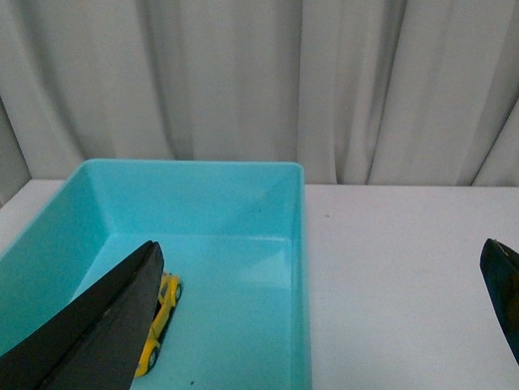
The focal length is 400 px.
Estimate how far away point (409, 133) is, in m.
0.505
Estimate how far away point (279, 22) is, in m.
0.439
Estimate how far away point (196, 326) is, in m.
0.365
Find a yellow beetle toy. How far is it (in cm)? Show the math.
Location: (161, 324)
Opposite edges: (147, 373), (174, 274)
Apparent size = √((174 - 147)² + (373 - 274)²) = 103 px
Real size ≈ 8.8 cm
Distance from the camera = focal length · real size / apparent size = 400 · 8.8 / 103 = 34.2 cm
